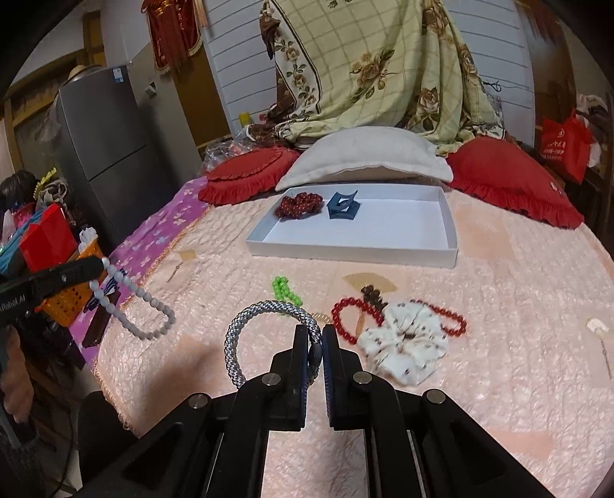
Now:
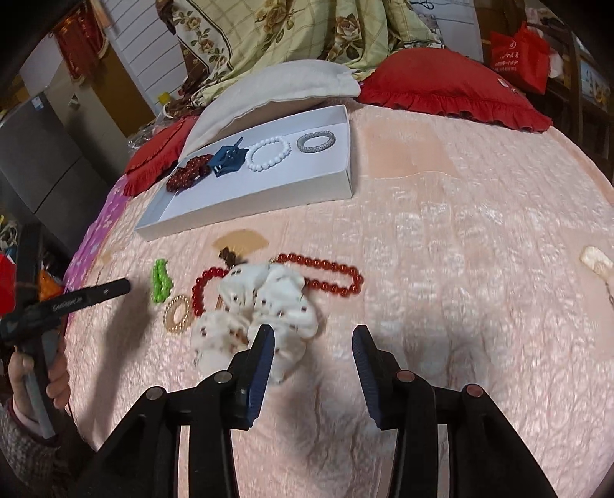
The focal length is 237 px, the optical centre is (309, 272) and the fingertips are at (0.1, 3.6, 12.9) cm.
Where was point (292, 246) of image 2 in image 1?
[416, 294]
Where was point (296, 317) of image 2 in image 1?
[440, 341]
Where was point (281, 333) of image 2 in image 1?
[431, 349]
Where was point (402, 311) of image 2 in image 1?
[487, 345]
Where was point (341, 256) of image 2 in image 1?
[451, 307]
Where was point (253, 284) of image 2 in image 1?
[414, 315]
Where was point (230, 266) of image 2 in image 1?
[373, 299]
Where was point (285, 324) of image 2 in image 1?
[434, 344]
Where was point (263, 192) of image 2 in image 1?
[394, 250]
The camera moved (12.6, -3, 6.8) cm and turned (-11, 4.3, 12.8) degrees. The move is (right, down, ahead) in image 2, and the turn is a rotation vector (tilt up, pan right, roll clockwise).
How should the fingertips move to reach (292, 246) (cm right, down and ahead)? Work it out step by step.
Match in image 1: (416, 294)
Lens distortion: too large to triangulate
Depth ≈ 21.2 cm
Right of the camera = (x - centre x) * depth / focal length = (292 - 309) * 21.2 / 237 = -1.5 cm
Down from the camera = (y - centre y) * depth / focal length = (246 - 272) * 21.2 / 237 = -2.3 cm
From the fingertips = (right, down, depth) - fingertips = (-1.5, -2.3, 21.2) - (0.1, 3.6, 12.9) = (-1.6, -5.9, 8.3) cm
Between the fingers? no
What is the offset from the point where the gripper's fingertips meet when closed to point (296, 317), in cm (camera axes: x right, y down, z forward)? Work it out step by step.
Match in image 1: (440, 341)
Lens distortion: too large to triangulate
Depth ≈ 14.6 cm
Right of the camera = (x - centre x) * depth / focal length = (296 - 309) * 14.6 / 237 = -0.8 cm
Down from the camera = (y - centre y) * depth / focal length = (317 - 272) * 14.6 / 237 = 2.8 cm
From the fingertips = (right, down, depth) - fingertips = (-0.8, 2.8, 14.6) - (0.1, 3.6, 12.9) = (-0.9, -0.8, 1.7) cm
Between the fingers? no
